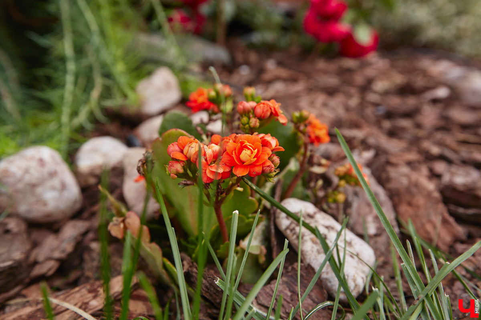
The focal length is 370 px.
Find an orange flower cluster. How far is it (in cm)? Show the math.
Pixel: (225, 156)
Edge pixels: (168, 162), (283, 149)
Span in pixels = sqrt((283 - 168)^2 + (162 - 149)^2) = 116 px
Actual span: about 5.9 cm
Distance = focal length * actual span / span in pixels = 370 * 5.9 / 116 = 18.8 cm
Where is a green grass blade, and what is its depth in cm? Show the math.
Pixel: (317, 235)
Edge pixels: (243, 177), (368, 319)
Span in pixels = sqrt((368 - 243)^2 + (319 - 177)^2) = 189 px
Actual span: about 10.7 cm
Distance = focal length * actual span / span in pixels = 370 * 10.7 / 189 = 20.9 cm
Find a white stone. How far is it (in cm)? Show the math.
Pixel: (317, 250)
Edge pixels: (281, 202), (365, 281)
Span in pixels = sqrt((365 - 281)^2 + (281 - 202)^2) = 115 px
Actual span: about 7.8 cm
Distance = focal length * actual span / span in pixels = 370 * 7.8 / 115 = 25.1 cm
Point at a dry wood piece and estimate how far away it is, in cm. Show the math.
Pixel: (421, 203)
Edge pixels: (388, 164), (452, 242)
Span in pixels = sqrt((452 - 388)^2 + (242 - 164)^2) = 101 px
Actual span: about 9.2 cm
Distance = focal length * actual span / span in pixels = 370 * 9.2 / 101 = 33.7 cm
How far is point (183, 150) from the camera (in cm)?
19.3
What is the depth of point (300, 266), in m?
0.25
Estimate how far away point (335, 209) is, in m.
0.30
